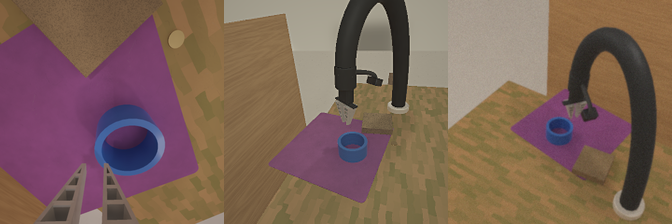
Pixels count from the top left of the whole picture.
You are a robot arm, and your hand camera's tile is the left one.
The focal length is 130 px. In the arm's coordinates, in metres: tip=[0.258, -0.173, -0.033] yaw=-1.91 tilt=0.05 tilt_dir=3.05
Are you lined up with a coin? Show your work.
Coin: at (176, 39)
Going straight down, the gripper lands at: (97, 143)
Gap right in the picture ≈ 0.100 m
Gap up in the picture ≈ 0.124 m
Picture right, in the arm's axes = (cos(yaw), sin(yaw)) = (cos(-1.91), sin(-1.91)) = (-0.333, -0.943)
Picture up, in the arm's axes = (-sin(yaw), cos(yaw)) = (0.943, -0.333)
Move = gap right · picture right + gap up · picture up = 0.100 · (-0.333, -0.943) + 0.124 · (0.943, -0.333) = (0.084, -0.136) m
Target = tip + move = (0.258, -0.173) + (0.084, -0.136) = (0.342, -0.309) m
Distance to move = √(0.084² + (-0.136)²) = 0.160 m
Lined up (within 0.02 m)? 0.160 ≥ 0.02, so no
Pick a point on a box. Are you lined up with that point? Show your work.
Box: at (87, 25)
Going straight down, the gripper lands at: (97, 143)
Gap right in the picture ≈ -0.008 m
Gap up in the picture ≈ 0.132 m
Picture right, in the arm's axes = (cos(yaw), sin(yaw)) = (cos(-1.91), sin(-1.91)) = (-0.333, -0.943)
Picture up, in the arm's axes = (-sin(yaw), cos(yaw)) = (0.943, -0.333)
Move = gap right · picture right + gap up · picture up = -0.008 · (-0.333, -0.943) + 0.132 · (0.943, -0.333) = (0.127, -0.036) m
Target = tip + move = (0.258, -0.173) + (0.127, -0.036) = (0.385, -0.209) m
Distance to move = √(0.127² + (-0.036)²) = 0.132 m
Lined up (within 0.02 m)? 0.132 ≥ 0.02, so no
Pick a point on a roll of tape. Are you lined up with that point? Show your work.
Roll of tape: at (135, 155)
Going straight down, the gripper lands at: (97, 143)
Gap right in the picture ≈ 0.060 m
Gap up in the picture ≈ -0.046 m
Picture right, in the arm's axes = (cos(yaw), sin(yaw)) = (cos(-1.91), sin(-1.91)) = (-0.333, -0.943)
Picture up, in the arm's axes = (-sin(yaw), cos(yaw)) = (0.943, -0.333)
Move = gap right · picture right + gap up · picture up = 0.060 · (-0.333, -0.943) + (-0.046) · (0.943, -0.333) = (-0.063, -0.041) m
Target = tip + move = (0.258, -0.173) + (-0.063, -0.041) = (0.195, -0.214) m
Distance to move = √((-0.063)² + (-0.041)²) = 0.075 m
Lined up (within 0.02 m)? 0.075 ≥ 0.02, so no
